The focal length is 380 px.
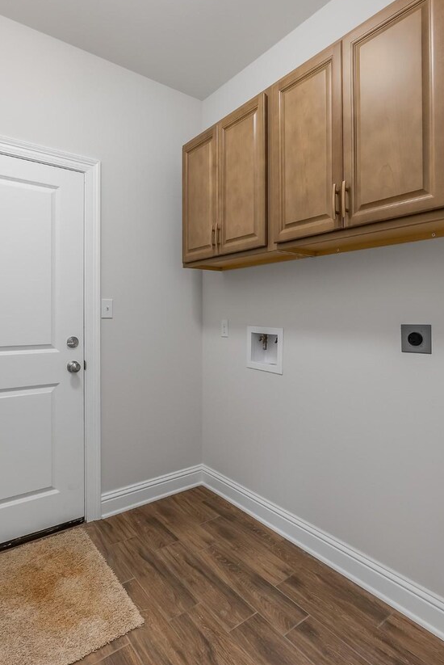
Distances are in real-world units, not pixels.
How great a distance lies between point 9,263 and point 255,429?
64.1 inches

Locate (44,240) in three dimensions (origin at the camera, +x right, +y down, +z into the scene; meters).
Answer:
(-0.95, -0.49, 2.04)

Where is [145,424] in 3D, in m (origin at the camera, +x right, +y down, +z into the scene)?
(-0.49, 0.60, 2.44)

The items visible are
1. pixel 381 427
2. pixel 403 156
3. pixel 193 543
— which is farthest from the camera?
pixel 193 543

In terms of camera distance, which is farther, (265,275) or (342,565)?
(265,275)

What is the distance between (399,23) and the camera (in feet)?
4.20

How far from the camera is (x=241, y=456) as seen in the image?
93.6 inches

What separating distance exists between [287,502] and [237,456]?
1.50ft

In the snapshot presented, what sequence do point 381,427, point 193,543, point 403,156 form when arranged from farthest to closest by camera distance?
point 193,543 → point 381,427 → point 403,156

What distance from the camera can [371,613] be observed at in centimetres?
152

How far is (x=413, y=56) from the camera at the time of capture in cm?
124

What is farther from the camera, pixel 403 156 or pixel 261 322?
pixel 261 322

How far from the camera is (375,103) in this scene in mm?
1339

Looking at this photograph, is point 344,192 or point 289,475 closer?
point 344,192

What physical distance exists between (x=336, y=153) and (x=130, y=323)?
1485mm

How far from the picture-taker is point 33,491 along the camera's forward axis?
2028mm

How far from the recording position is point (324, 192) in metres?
1.51

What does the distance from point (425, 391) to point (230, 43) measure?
6.78 ft

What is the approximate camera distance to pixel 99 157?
2224 millimetres

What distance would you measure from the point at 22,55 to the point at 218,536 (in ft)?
8.93

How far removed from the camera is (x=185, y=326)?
2622mm

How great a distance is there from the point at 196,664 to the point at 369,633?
0.66 m

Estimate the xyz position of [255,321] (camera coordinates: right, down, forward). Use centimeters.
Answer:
(20, -7, 227)
